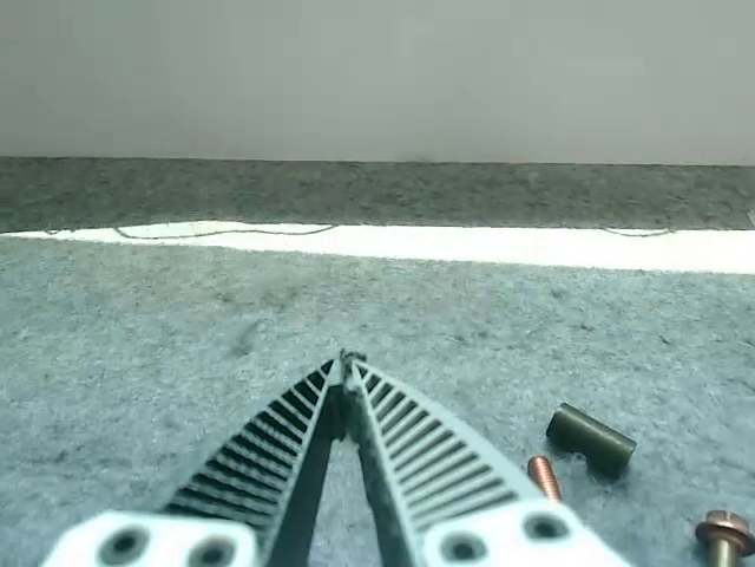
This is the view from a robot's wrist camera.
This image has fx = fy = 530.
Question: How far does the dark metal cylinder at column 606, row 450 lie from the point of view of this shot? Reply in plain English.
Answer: About 23 centimeters from the camera.

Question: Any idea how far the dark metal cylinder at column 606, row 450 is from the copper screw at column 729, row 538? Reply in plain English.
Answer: Best guess: 5 centimeters.

